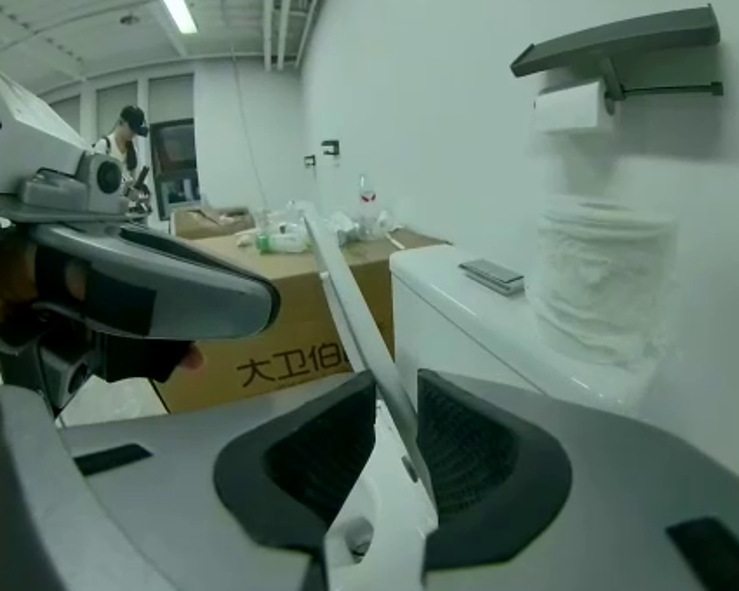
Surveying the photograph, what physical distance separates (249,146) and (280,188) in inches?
28.43

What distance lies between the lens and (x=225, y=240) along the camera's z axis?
3.100ft

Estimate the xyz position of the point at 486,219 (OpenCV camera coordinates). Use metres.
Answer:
(0.265, -0.167, 0.542)

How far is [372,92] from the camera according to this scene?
932 mm

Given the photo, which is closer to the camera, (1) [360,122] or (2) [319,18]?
(1) [360,122]

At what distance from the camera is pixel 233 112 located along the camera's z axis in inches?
111.37

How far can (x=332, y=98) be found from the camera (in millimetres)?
1512

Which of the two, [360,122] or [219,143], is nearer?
[360,122]

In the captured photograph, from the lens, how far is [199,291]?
0.310 ft

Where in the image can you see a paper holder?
[625, 53]

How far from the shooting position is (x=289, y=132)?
3.105 m

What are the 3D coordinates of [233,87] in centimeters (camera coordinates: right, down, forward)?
(-193.2, -268.5, 268.7)

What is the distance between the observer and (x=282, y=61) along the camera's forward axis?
2.524 meters

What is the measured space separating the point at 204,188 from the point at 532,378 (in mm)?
4064

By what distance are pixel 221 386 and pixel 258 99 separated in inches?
148.44

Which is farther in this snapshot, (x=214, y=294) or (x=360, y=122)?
(x=360, y=122)

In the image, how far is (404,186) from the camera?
0.874 meters

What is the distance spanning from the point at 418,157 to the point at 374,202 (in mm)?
265
